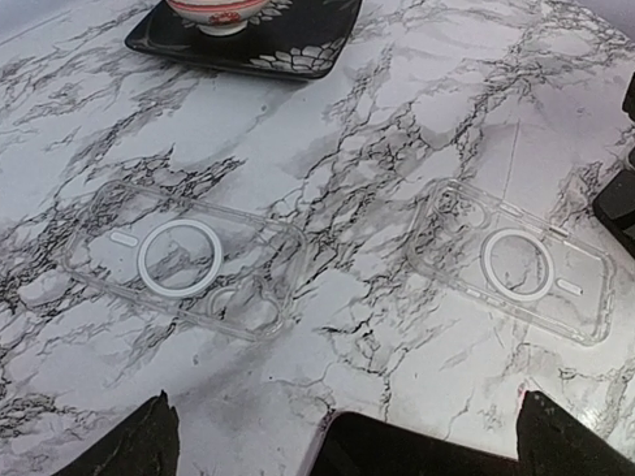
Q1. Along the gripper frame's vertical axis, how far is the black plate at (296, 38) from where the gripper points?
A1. 0.058 m up

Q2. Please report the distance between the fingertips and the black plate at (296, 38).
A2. About 0.358 m

